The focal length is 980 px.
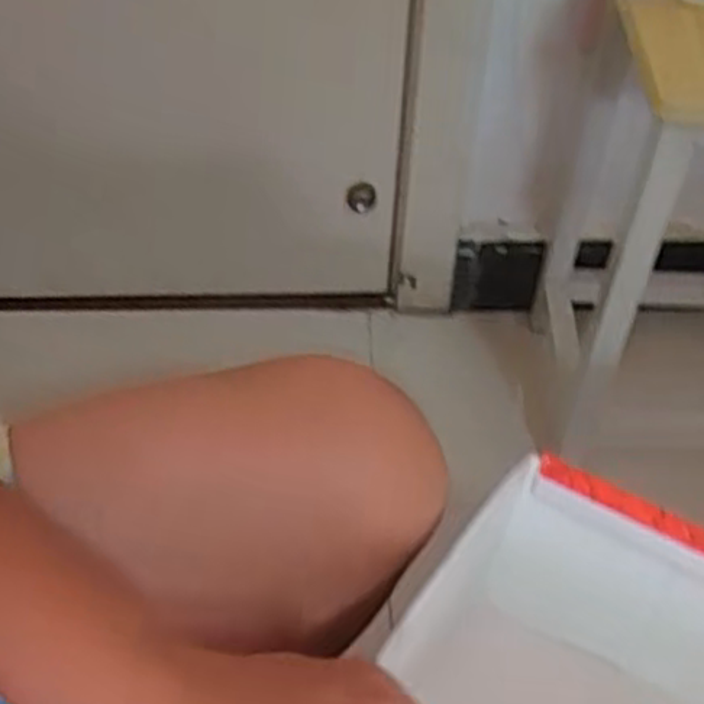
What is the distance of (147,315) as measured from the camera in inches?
43.33

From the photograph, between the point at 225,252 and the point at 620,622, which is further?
the point at 225,252

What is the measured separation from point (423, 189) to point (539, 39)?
0.220 m

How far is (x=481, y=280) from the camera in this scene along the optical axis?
107.0cm

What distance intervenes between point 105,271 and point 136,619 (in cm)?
78.8

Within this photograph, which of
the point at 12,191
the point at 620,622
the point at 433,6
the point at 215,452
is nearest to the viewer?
the point at 215,452

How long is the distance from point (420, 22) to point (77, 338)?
52.3 cm

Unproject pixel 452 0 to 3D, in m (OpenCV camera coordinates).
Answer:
(0.088, -0.306, 0.856)

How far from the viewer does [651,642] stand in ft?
1.726

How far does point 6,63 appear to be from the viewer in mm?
835

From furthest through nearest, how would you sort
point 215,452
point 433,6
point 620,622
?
point 433,6 → point 620,622 → point 215,452

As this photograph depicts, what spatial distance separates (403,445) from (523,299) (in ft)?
2.185

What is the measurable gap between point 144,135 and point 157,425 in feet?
1.654

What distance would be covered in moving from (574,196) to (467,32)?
20.6 cm

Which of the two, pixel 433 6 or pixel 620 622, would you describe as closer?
pixel 620 622

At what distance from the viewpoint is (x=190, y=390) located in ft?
1.501

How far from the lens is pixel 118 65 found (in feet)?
2.678

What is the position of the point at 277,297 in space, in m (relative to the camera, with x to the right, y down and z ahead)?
(-0.083, -0.061, 1.102)

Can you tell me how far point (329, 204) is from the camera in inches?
39.86

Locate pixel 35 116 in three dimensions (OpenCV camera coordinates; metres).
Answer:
(-0.279, -0.208, 0.878)

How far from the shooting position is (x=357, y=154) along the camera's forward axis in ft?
3.181

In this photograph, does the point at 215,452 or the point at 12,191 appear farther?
the point at 12,191

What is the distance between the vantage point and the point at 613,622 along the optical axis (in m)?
0.534
